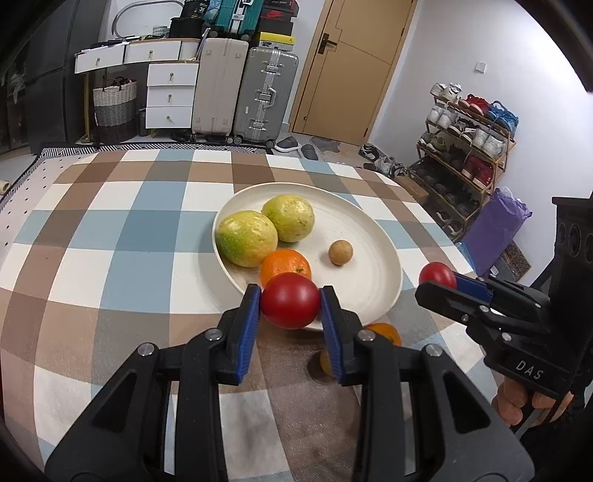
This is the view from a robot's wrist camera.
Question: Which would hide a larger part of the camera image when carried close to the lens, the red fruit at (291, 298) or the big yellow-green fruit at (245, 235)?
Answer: the big yellow-green fruit

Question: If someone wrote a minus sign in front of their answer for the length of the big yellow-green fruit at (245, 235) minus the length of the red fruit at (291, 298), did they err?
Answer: yes

